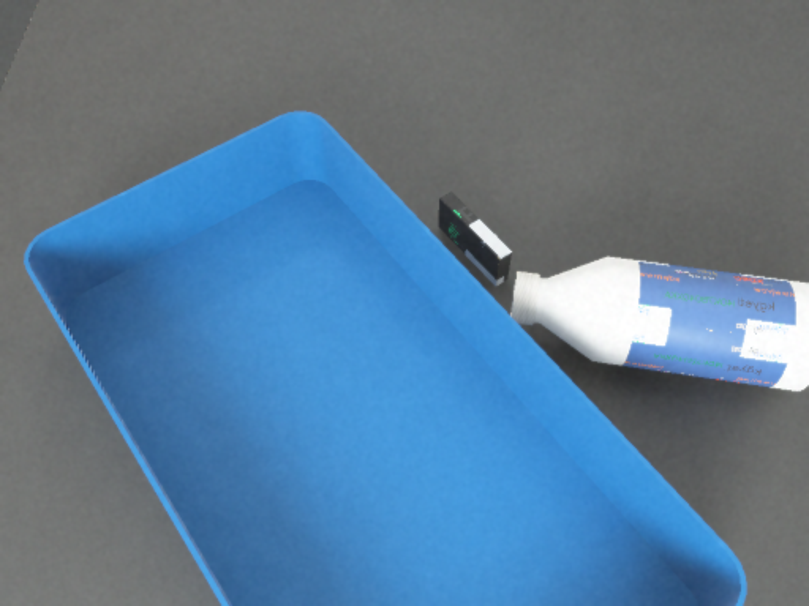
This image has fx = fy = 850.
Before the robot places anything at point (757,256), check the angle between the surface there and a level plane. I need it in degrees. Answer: 0°
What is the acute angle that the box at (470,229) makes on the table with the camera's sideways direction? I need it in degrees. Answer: 54°
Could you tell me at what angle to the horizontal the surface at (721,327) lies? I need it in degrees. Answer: 37°
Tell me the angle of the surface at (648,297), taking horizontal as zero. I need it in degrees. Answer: 16°
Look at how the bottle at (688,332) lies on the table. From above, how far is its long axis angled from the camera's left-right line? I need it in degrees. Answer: 10°
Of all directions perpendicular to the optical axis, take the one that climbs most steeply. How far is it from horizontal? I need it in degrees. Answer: 34°
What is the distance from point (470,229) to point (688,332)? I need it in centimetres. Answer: 14.4 cm
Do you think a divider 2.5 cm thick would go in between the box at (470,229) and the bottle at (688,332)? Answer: no
